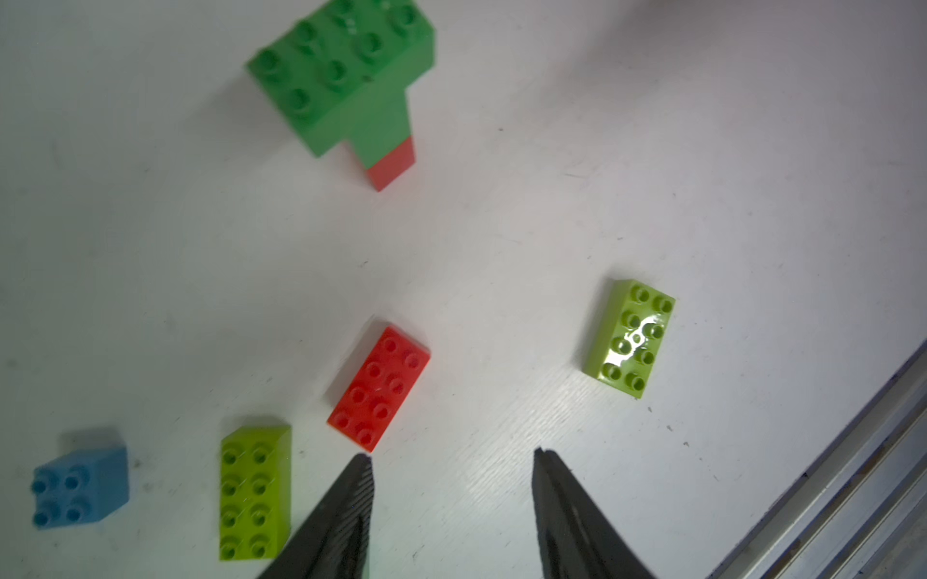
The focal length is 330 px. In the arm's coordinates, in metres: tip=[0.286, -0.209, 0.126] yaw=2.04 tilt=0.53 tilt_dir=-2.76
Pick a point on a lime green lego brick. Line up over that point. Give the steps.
Lime green lego brick: at (256, 449)
Spot straight below the gripper: (449, 378)
Error right in the image ≈ -0.108 m
Error up in the image ≈ -0.029 m
Image right, in the arm's axes = (cos(yaw), sin(yaw)) = (cos(2.04), sin(2.04)) = (-0.452, 0.892)
Image up, in the arm's axes = (-sin(yaw), cos(yaw)) = (-0.892, -0.452)
Move = error right * image right + error up * image up = -0.108 * (-0.452, 0.892) + (-0.029) * (-0.892, -0.452) = (0.075, -0.083) m
Goal = tip + move = (0.286, -0.209) + (0.075, -0.083) = (0.361, -0.292) m
Length of the move = sqrt(0.075^2 + (-0.083)^2) = 0.112 m
Lined up to begin with (within 0.02 m)? 0.112 >= 0.02, so no
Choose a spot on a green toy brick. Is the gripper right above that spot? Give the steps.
Green toy brick: at (381, 133)
Spot straight below the gripper: (449, 378)
Error right in the image ≈ -0.034 m
Error up in the image ≈ 0.121 m
Image right, in the arm's axes = (cos(yaw), sin(yaw)) = (cos(2.04), sin(2.04)) = (-0.452, 0.892)
Image up, in the arm's axes = (-sin(yaw), cos(yaw)) = (-0.892, -0.452)
Move = error right * image right + error up * image up = -0.034 * (-0.452, 0.892) + 0.121 * (-0.892, -0.452) = (-0.093, -0.085) m
Goal = tip + move = (0.286, -0.209) + (-0.093, -0.085) = (0.193, -0.294) m
Length of the move = sqrt((-0.093)^2 + (-0.085)^2) = 0.126 m
Lined up (within 0.02 m)? 0.126 >= 0.02, so no
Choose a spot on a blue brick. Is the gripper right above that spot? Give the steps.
Blue brick: at (78, 487)
Spot straight below the gripper: (449, 378)
Error right in the image ≈ -0.199 m
Error up in the image ≈ -0.046 m
Image right, in the arm's axes = (cos(yaw), sin(yaw)) = (cos(2.04), sin(2.04)) = (-0.452, 0.892)
Image up, in the arm's axes = (-sin(yaw), cos(yaw)) = (-0.892, -0.452)
Move = error right * image right + error up * image up = -0.199 * (-0.452, 0.892) + (-0.046) * (-0.892, -0.452) = (0.131, -0.157) m
Goal = tip + move = (0.286, -0.209) + (0.131, -0.157) = (0.417, -0.366) m
Length of the move = sqrt(0.131^2 + (-0.157)^2) = 0.204 m
Lined up (within 0.02 m)? 0.204 >= 0.02, so no
